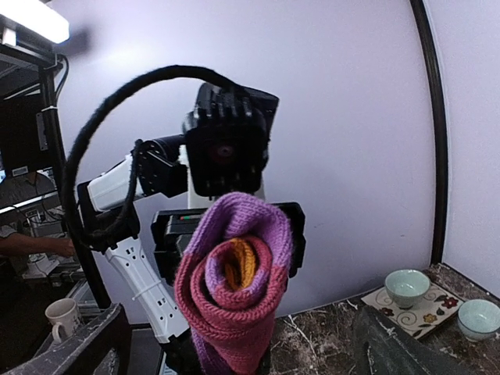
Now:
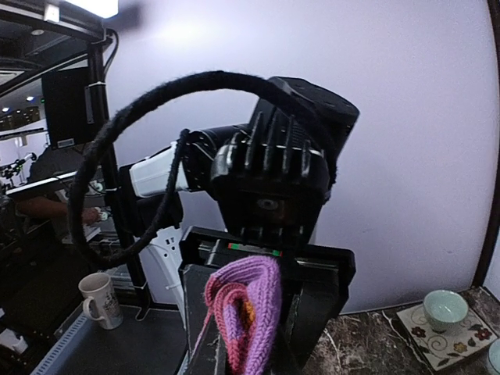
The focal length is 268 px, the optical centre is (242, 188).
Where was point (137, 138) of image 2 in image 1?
[90, 159]
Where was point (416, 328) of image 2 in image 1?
[382, 309]
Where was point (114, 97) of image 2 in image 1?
[66, 121]
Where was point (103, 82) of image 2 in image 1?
[55, 106]
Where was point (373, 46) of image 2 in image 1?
[305, 54]
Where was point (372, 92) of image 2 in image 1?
[307, 96]
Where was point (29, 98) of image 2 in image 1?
out of view
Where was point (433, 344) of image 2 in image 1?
[403, 320]
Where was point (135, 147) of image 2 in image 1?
[89, 168]
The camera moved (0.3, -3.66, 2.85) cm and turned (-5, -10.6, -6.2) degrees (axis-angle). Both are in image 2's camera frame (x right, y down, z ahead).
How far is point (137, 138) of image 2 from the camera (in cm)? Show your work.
Same point in image 1: (90, 159)
Lens distortion: too large to triangulate
Depth by eye ~ 57.1 cm
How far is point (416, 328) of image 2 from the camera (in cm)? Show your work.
Same point in image 1: (382, 309)
Lens distortion: too large to triangulate
Depth by eye ~ 47.4 cm
